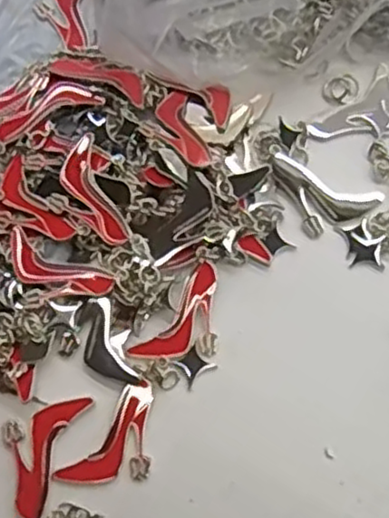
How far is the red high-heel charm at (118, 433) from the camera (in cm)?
25.7
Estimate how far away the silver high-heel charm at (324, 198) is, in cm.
28.7
